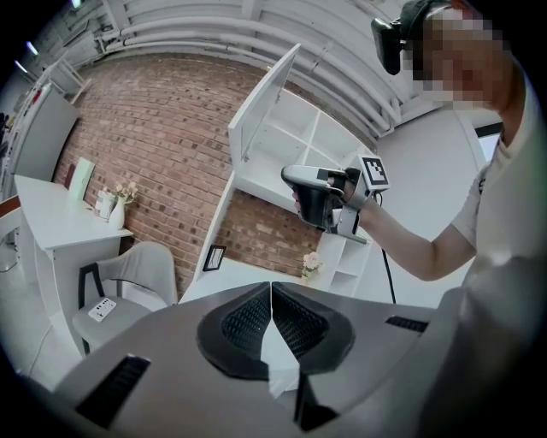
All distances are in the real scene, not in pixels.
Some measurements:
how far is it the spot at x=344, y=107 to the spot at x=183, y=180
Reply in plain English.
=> Straight line: 183.4 centimeters.
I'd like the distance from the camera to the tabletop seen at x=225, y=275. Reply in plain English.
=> Looks like 69.9 centimeters.
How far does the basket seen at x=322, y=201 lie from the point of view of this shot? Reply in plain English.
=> I can't see the basket here.
